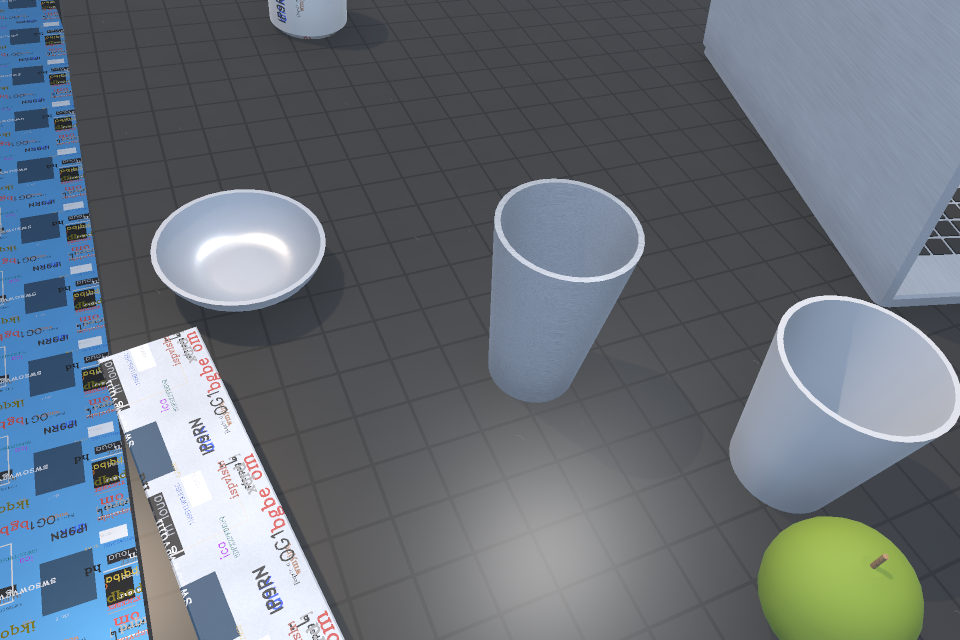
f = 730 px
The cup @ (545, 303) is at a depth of 0.34 meters.
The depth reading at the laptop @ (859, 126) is 0.49 meters.
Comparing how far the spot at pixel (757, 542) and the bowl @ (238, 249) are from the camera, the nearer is the spot at pixel (757, 542).
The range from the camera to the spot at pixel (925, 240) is 0.45 meters.
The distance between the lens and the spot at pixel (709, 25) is 0.69 meters.
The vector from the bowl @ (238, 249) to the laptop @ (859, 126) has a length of 0.42 meters.
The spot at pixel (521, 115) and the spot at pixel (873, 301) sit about 0.30 meters from each other.
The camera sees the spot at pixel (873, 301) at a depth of 0.50 meters.
